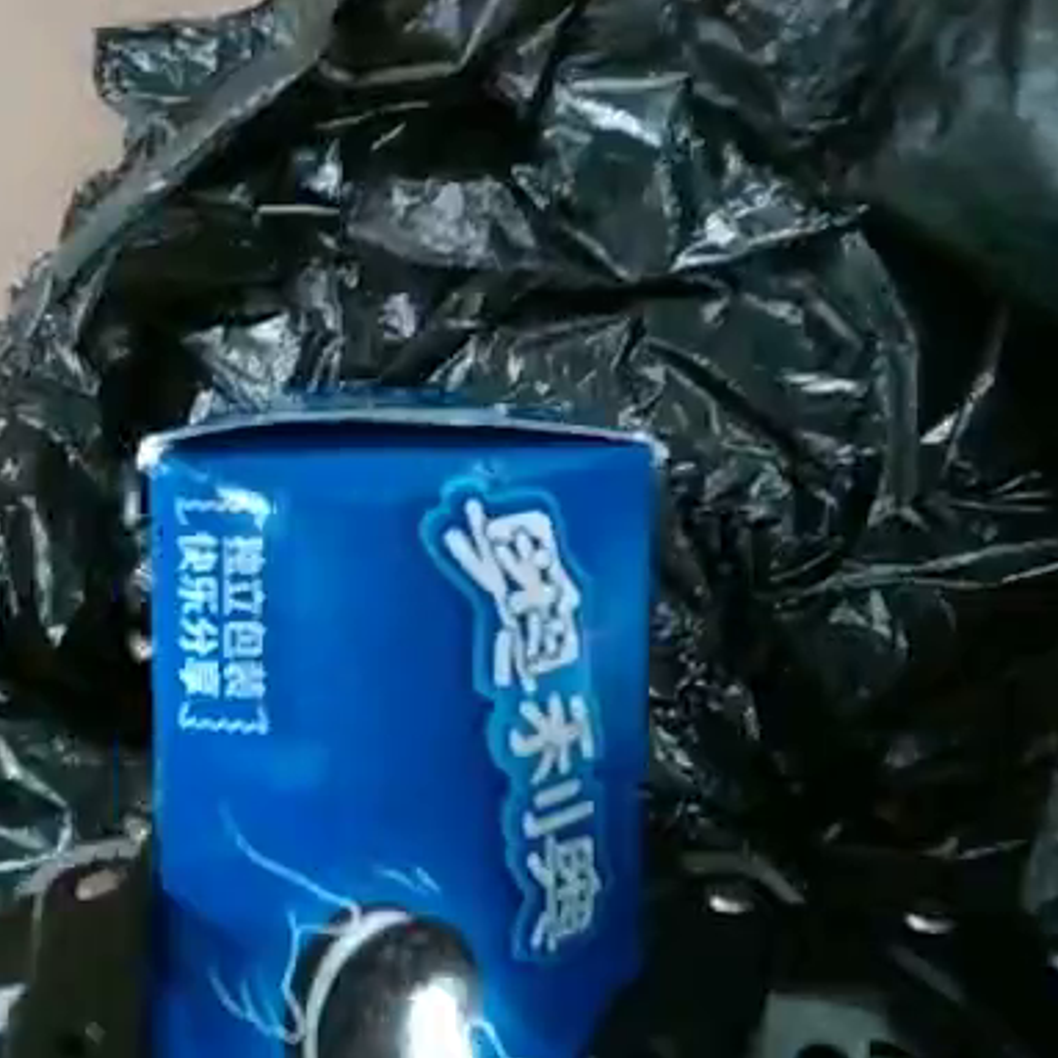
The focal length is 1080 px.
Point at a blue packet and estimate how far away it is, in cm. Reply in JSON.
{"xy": [401, 592], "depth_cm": 9.0}
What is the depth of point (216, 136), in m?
0.253
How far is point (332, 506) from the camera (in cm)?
8.9
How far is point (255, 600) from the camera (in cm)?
9.1
